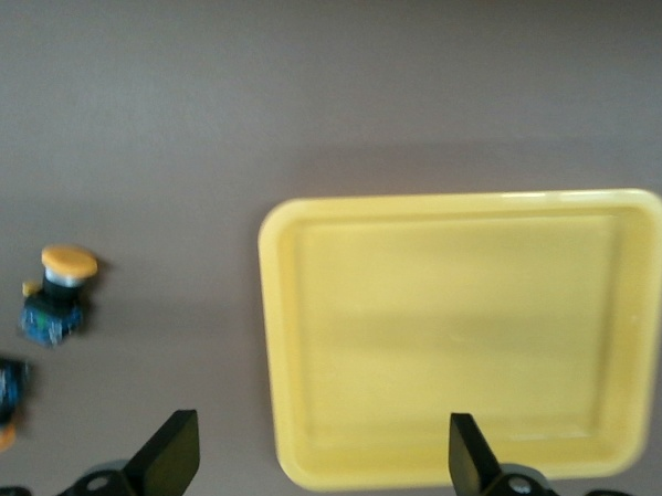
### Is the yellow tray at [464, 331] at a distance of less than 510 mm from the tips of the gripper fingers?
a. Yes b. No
a.

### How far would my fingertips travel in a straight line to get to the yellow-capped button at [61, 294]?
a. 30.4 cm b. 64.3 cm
a.

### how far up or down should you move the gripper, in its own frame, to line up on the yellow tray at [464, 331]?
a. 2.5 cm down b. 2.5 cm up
a.

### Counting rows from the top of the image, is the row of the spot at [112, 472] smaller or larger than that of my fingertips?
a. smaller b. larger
b.

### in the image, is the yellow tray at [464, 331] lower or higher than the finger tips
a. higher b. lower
a.

